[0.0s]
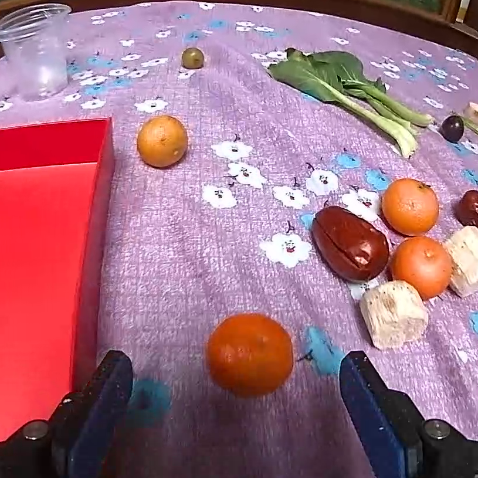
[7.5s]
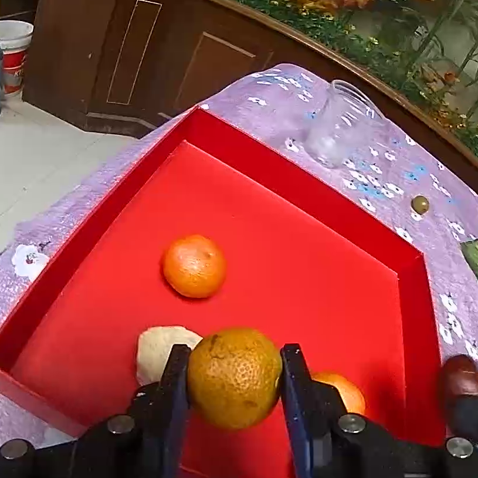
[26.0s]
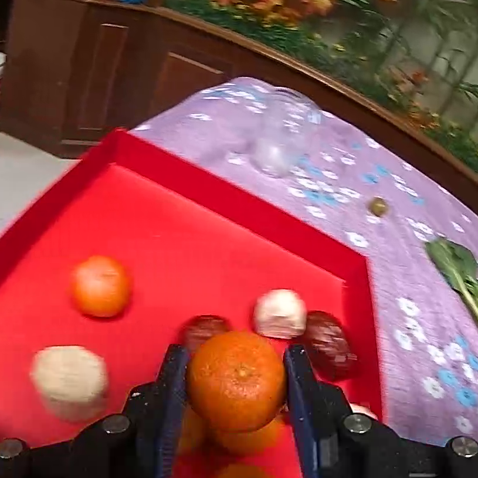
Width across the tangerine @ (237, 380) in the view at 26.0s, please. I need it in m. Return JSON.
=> {"value_m": 0.033}
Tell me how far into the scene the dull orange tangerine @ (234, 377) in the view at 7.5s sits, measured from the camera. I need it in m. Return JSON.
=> {"value_m": 0.103}
